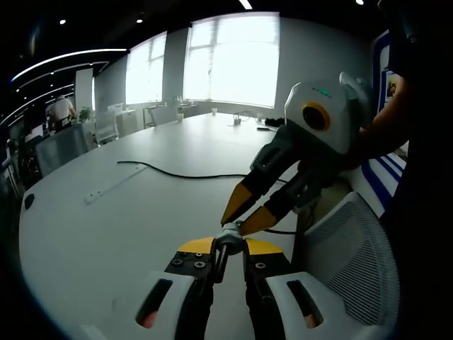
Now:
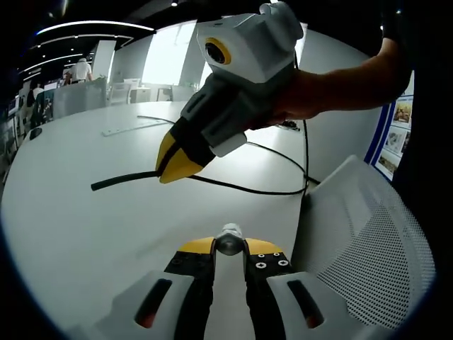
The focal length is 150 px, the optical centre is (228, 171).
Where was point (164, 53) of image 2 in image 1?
[142, 71]
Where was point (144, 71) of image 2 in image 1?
[126, 93]
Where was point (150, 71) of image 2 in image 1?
[132, 92]
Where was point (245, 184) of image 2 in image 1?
hidden
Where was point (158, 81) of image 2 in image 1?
[141, 100]
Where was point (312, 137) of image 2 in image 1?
hidden
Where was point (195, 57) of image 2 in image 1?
[172, 69]
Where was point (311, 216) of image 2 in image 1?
[305, 262]
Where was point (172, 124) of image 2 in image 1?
[151, 168]
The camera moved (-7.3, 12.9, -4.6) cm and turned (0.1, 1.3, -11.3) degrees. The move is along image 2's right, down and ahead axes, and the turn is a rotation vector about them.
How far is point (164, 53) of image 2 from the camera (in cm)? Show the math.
Match in image 1: (142, 71)
Lens distortion: too large to triangulate
Depth by eye ~ 303.6 cm
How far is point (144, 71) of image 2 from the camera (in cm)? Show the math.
Match in image 1: (126, 93)
Lens distortion: too large to triangulate
Depth by eye ~ 360.2 cm
